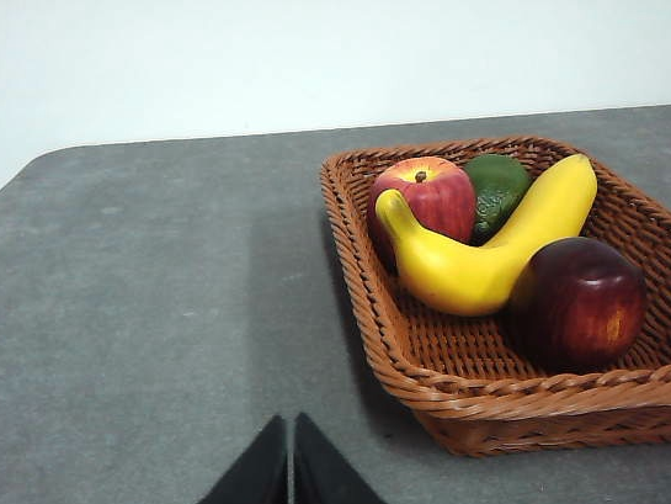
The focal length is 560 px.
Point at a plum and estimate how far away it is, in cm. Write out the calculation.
Location: (578, 304)
Edges: (545, 366), (613, 247)
Size in the image = sqrt((613 - 545)^2 + (366 - 247)^2) = 137 px
Real size: about 6.6 cm
Distance = focal length * real size / size in the image = 560 * 6.6 / 137 = 27.0 cm
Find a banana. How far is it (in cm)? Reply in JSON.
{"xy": [494, 243], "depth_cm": 33.0}
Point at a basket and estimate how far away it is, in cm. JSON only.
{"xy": [478, 393], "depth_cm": 20.8}
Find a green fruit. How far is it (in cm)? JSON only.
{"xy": [499, 187], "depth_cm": 38.2}
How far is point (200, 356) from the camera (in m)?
0.333
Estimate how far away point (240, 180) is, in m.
0.573
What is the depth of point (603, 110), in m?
0.704
